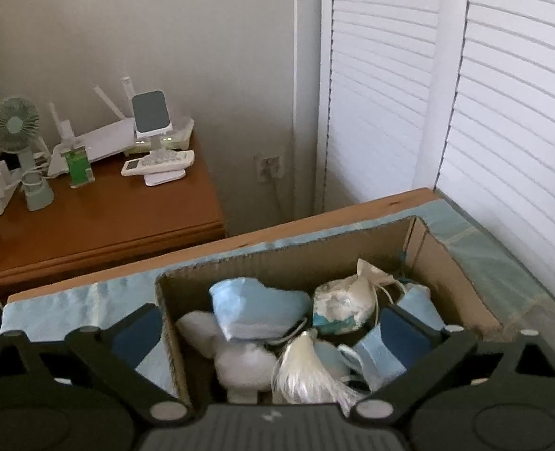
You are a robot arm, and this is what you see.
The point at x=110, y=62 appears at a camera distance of 652 millimetres.
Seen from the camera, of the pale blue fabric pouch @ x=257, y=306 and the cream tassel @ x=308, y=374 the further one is the pale blue fabric pouch.
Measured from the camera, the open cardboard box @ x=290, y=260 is 276 millimetres away.
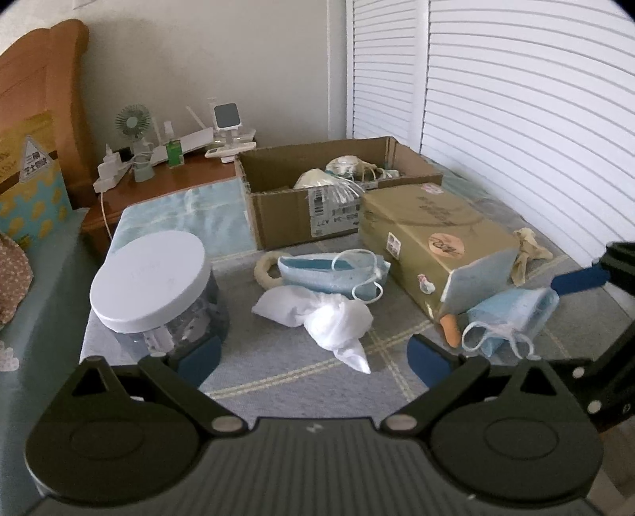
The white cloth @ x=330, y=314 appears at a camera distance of 198 millimetres.
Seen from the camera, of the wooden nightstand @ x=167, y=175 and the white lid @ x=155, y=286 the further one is the wooden nightstand.
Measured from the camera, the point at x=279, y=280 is 260 millimetres away.
